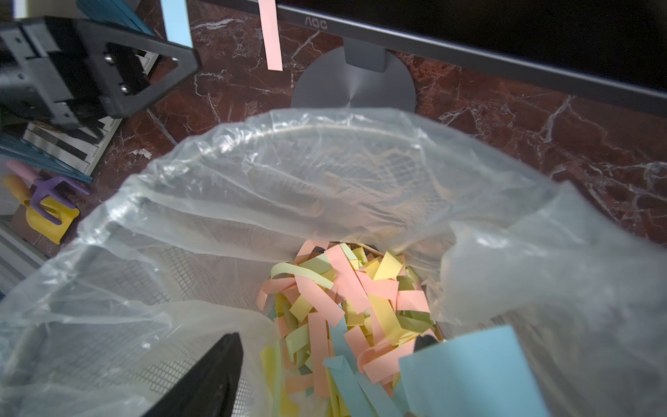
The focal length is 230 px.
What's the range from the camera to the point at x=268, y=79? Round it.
roughly 17 inches
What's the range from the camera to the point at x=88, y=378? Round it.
roughly 4 inches
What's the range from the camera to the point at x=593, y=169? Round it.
roughly 12 inches
